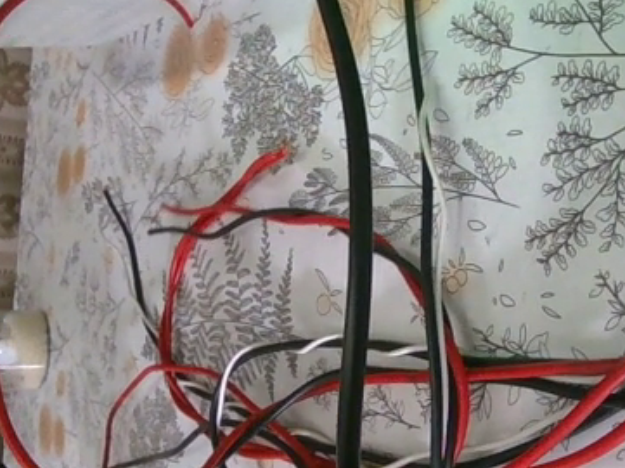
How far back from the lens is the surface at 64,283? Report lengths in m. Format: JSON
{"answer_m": 0.520}
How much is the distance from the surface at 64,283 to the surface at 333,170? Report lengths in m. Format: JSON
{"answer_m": 0.342}
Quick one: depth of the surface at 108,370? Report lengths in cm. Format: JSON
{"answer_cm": 42.7}
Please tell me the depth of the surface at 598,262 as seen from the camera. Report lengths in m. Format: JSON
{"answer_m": 0.157}
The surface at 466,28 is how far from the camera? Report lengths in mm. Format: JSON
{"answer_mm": 198}
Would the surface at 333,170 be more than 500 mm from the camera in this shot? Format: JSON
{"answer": false}
